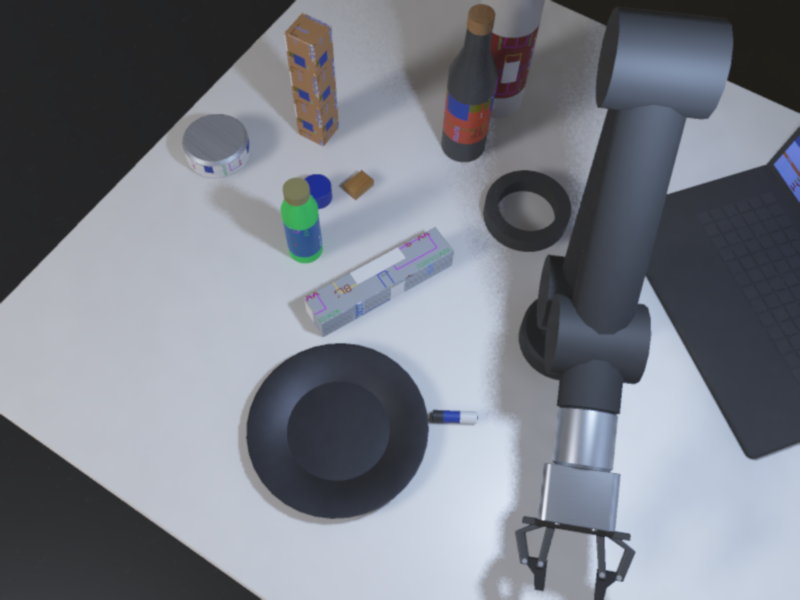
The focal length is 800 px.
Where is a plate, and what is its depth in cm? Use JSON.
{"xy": [337, 430], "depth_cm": 90.4}
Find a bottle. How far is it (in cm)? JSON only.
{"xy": [301, 221], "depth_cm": 92.0}
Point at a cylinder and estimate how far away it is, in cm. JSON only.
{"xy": [320, 189], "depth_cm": 102.4}
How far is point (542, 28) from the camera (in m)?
1.193
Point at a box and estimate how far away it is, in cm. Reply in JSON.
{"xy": [379, 281], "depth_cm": 95.3}
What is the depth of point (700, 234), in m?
1.022
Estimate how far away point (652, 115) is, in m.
0.643
